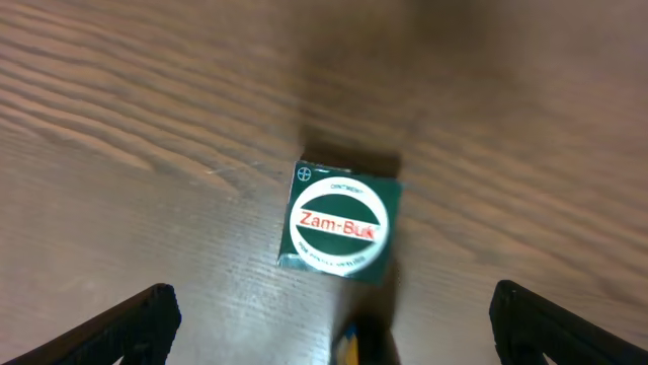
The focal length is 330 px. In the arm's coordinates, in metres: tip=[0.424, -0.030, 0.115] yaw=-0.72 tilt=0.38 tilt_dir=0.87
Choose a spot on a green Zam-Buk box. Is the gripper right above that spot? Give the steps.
Green Zam-Buk box: pixel (339, 219)
Where the gripper would land: (326, 230)
Error right in the picture ≈ 0.008 m
Error up in the picture ≈ 0.007 m
Picture right, in the arm's axes = (cos(yaw), sin(yaw)) = (cos(-0.72), sin(-0.72)) = (0.752, -0.659)
Picture up, in the arm's axes = (-sin(yaw), cos(yaw)) = (0.659, 0.752)
Move = error right * picture right + error up * picture up = 0.008 * (0.752, -0.659) + 0.007 * (0.659, 0.752) = (0.011, 0.000) m
Goal = tip + move = (0.424, -0.030) + (0.011, 0.000) = (0.435, -0.030) m
Length of the move = sqrt(0.011^2 + 0.000^2) = 0.011 m
Lined up (within 0.02 m)? 0.011 < 0.02, so yes
